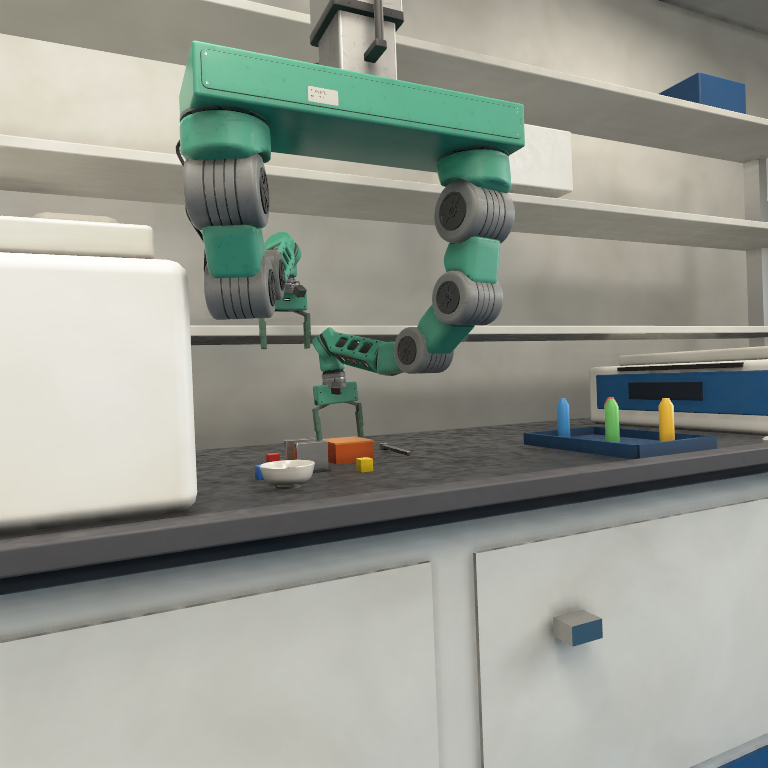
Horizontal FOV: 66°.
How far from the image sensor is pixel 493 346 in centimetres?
282.1

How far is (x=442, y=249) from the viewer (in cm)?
270.8

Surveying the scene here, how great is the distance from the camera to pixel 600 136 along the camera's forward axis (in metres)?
2.633

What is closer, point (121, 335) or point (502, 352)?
point (121, 335)

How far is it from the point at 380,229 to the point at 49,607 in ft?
6.678

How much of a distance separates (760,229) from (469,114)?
2143 millimetres

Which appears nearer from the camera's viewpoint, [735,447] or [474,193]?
[474,193]

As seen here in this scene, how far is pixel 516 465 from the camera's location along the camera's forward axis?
4.429 ft

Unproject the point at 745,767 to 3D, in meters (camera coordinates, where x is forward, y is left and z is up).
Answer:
(1.493, -0.907, -0.962)

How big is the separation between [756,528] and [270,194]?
1644mm

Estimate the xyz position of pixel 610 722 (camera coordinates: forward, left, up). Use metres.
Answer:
(1.307, -0.497, -0.743)

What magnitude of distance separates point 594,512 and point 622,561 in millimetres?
134

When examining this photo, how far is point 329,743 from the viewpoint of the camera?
103.5 centimetres

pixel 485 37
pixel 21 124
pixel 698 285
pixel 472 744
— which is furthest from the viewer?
pixel 698 285

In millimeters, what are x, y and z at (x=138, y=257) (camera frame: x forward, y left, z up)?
(979, 404, 208)

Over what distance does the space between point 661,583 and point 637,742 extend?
1.165 ft

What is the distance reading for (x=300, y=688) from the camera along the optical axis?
1.014m

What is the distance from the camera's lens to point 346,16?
99.5 centimetres

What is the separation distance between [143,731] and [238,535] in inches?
13.36

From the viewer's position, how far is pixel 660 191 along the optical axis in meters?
3.293

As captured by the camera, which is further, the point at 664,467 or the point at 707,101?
the point at 707,101

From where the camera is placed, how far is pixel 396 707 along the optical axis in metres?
1.090

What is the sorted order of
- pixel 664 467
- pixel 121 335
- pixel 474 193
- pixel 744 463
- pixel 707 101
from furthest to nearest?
pixel 707 101, pixel 744 463, pixel 664 467, pixel 474 193, pixel 121 335
